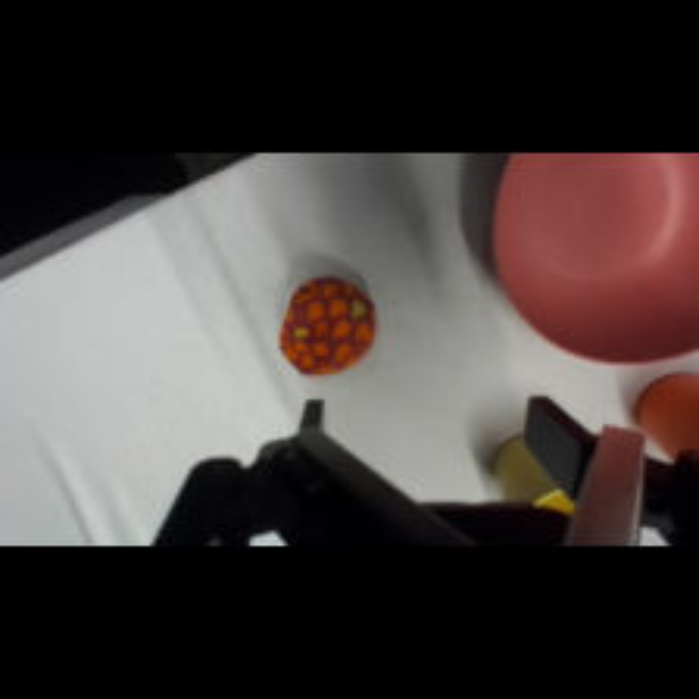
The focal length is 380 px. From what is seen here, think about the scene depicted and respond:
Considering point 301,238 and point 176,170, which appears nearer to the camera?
point 301,238

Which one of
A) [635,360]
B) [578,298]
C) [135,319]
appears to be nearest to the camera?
[635,360]

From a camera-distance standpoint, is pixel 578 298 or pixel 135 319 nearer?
pixel 578 298

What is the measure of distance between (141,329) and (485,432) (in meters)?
0.292

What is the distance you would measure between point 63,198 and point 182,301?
1.735 feet

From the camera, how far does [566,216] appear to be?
260 millimetres

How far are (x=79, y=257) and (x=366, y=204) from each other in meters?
0.221

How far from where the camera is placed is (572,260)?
0.268 m

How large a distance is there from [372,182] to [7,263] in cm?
50.0

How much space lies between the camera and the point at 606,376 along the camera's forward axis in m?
0.294

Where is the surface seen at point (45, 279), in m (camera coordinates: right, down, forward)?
(-0.238, -0.059, 0.294)

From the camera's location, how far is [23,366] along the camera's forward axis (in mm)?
319

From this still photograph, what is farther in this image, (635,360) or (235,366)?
(235,366)

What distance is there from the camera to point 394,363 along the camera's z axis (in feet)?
0.985

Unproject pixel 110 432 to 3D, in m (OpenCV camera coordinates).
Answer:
(-0.212, 0.069, 0.334)

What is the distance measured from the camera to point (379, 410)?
314 mm

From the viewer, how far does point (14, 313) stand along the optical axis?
305 mm

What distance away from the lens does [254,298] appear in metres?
0.290

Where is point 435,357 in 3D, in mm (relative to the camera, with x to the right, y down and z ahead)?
(66, 2, 297)

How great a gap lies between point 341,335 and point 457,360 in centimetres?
10.5

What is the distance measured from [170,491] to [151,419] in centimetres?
7.5

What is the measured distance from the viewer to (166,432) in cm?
33.0

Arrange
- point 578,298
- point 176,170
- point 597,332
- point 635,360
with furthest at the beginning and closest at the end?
point 176,170 → point 578,298 → point 597,332 → point 635,360
